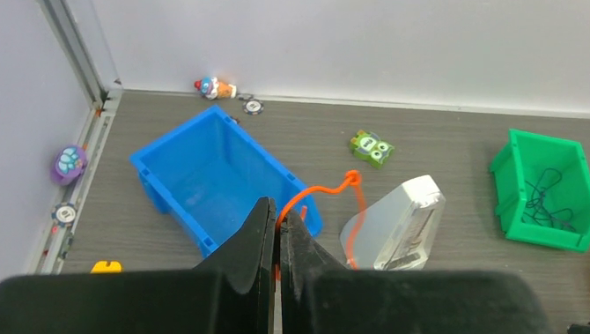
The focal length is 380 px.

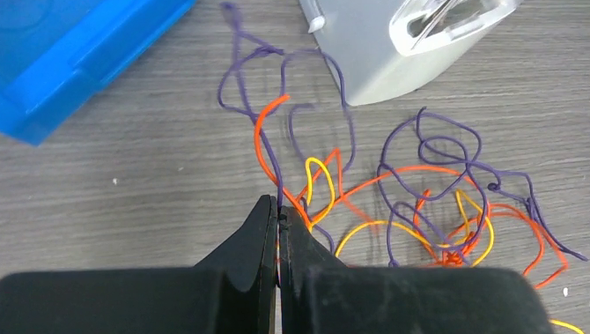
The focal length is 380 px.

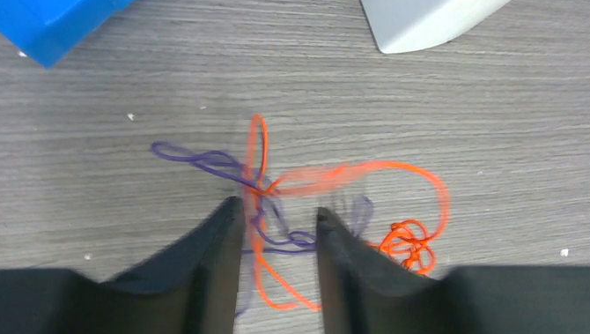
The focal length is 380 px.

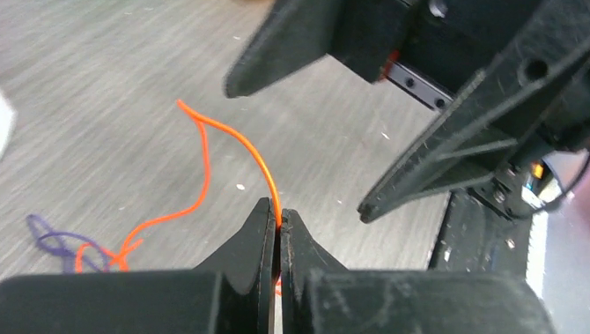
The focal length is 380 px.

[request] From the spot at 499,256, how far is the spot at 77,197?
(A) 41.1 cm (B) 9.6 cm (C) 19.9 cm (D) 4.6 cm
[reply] A
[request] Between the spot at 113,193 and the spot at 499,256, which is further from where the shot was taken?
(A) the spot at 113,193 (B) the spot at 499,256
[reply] B
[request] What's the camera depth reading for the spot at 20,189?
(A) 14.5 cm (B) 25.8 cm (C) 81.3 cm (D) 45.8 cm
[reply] B
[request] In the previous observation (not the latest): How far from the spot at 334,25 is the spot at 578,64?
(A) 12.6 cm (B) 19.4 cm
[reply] B
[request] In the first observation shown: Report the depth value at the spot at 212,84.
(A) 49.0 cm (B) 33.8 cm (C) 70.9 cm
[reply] C
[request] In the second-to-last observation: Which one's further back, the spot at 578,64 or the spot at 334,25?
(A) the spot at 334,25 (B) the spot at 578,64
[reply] B
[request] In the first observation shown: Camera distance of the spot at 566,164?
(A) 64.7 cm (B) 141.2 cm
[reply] A
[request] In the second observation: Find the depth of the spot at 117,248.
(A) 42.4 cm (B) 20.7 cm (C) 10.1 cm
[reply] B
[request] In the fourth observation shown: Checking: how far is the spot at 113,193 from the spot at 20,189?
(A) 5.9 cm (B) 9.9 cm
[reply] A
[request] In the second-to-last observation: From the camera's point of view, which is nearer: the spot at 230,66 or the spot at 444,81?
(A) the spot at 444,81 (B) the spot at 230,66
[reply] B
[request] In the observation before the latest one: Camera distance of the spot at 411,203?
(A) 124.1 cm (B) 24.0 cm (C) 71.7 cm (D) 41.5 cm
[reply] B
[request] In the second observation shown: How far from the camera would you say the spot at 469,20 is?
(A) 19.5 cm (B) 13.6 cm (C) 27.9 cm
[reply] A
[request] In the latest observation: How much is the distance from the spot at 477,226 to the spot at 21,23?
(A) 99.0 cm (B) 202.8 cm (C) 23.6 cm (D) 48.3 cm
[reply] D
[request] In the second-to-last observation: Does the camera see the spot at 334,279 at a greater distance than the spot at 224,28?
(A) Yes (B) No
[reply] B
